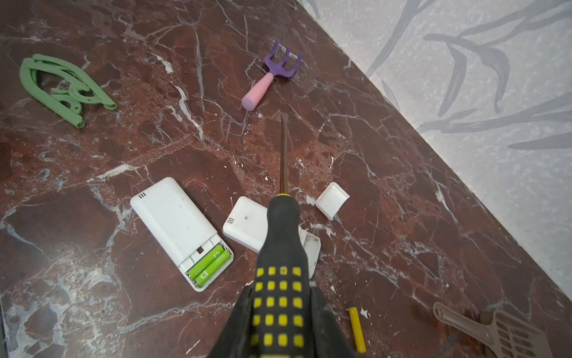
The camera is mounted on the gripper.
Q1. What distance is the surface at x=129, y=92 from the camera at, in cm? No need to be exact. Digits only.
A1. 32

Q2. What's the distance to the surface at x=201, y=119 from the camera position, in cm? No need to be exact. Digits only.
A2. 33

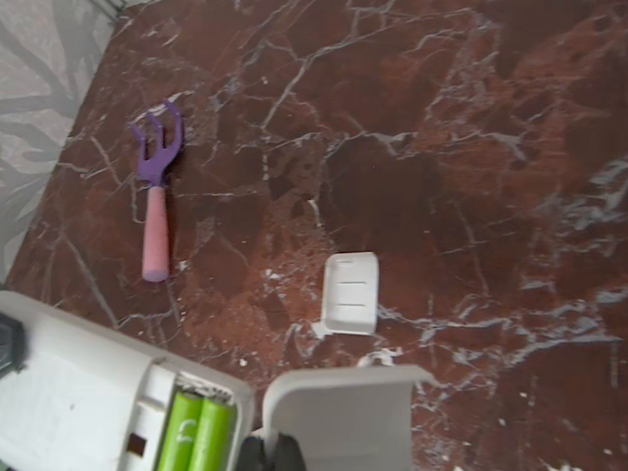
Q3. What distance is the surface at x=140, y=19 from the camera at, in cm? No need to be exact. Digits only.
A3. 65

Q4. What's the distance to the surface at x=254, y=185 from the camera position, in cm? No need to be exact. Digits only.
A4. 41

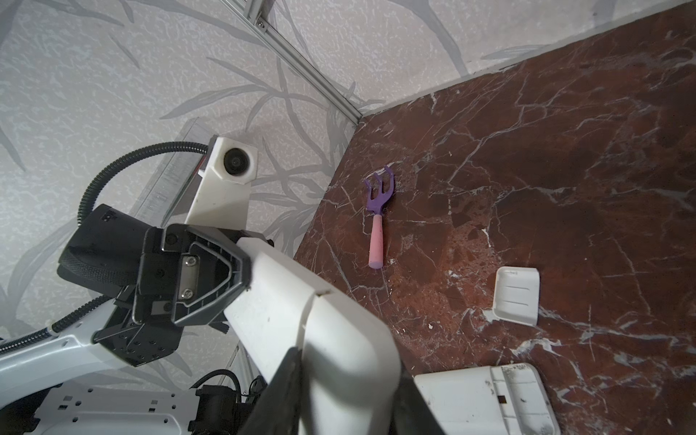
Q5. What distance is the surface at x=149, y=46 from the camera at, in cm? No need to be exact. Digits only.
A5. 58

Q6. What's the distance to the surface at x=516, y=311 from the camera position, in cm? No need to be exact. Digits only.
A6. 26

